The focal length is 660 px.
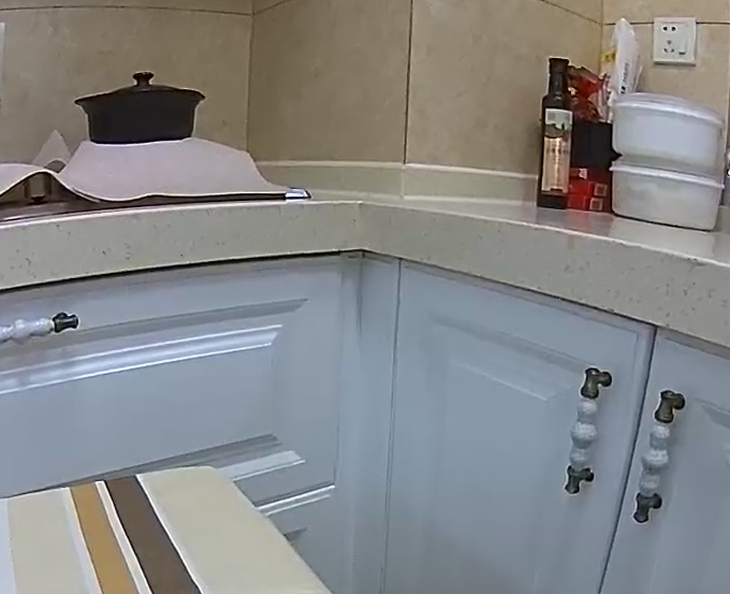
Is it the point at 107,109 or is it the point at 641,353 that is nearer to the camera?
the point at 641,353

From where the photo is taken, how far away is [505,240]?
611 millimetres

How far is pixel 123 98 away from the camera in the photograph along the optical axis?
0.864 metres

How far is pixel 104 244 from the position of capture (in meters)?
0.615

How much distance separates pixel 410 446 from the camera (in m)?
0.792

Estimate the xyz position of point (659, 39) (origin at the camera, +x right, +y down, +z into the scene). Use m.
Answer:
(0.507, -0.482, 1.038)

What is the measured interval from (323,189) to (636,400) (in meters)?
0.671

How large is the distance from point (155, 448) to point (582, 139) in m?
0.752

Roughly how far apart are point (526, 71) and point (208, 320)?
668mm

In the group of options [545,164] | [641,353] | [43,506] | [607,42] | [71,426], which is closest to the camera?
[43,506]

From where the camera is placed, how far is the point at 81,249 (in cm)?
60.3

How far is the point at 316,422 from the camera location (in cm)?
83.6

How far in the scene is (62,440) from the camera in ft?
2.088

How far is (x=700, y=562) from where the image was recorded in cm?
48.0

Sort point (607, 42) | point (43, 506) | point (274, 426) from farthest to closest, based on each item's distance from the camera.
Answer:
1. point (607, 42)
2. point (274, 426)
3. point (43, 506)

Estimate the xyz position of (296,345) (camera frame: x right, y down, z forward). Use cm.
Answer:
(-8.2, 5.7, 79.6)

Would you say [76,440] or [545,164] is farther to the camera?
[545,164]

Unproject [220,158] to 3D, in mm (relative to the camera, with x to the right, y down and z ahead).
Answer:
(-192, -192, 874)

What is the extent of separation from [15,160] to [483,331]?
0.868 metres

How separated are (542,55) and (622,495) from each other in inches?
30.75

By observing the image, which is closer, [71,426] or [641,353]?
[641,353]

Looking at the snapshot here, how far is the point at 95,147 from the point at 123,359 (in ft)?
1.066

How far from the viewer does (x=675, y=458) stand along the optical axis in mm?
504
